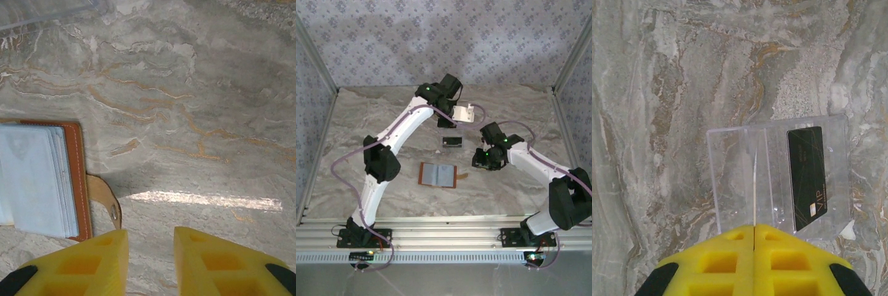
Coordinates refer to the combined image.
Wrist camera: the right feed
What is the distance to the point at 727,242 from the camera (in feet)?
0.246

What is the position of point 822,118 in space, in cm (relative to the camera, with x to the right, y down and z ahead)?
(8.0, -2.9, 23.0)

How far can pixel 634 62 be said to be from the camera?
30.3cm

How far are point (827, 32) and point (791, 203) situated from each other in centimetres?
16.1

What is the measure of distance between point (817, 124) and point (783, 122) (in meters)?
0.034

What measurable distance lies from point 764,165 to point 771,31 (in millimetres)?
137

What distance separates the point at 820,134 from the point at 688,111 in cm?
15.0

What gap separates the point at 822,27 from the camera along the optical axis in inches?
8.77

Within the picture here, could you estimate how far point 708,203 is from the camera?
0.293 m

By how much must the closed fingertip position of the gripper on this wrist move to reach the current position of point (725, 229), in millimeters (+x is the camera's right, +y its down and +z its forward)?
(-22, 62, 195)

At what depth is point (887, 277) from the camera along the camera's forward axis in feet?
0.754

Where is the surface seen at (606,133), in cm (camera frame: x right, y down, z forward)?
(-18.3, -2.0, 33.6)

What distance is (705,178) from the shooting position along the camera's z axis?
0.289 metres

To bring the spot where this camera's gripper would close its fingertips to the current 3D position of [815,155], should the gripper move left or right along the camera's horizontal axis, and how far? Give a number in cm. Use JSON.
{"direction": "right", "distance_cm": 6.5}

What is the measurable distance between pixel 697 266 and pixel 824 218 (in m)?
0.209

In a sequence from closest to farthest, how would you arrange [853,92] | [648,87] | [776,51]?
[853,92] < [776,51] < [648,87]

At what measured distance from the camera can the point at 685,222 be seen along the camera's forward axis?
0.308 m

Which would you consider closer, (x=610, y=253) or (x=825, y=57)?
(x=825, y=57)

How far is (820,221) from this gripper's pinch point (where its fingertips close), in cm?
16.7

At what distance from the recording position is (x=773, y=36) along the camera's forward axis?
0.240m

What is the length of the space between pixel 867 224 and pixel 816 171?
0.077m

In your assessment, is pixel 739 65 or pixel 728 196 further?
pixel 728 196

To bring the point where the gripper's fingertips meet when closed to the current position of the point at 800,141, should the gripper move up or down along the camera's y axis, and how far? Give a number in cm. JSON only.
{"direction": "up", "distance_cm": 4.1}

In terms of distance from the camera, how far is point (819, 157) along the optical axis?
22.8cm

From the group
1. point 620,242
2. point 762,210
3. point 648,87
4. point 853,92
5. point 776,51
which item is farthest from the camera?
point 620,242

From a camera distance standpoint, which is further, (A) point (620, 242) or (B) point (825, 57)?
(A) point (620, 242)

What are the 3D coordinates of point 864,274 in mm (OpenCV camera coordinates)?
(127, 129, 237)
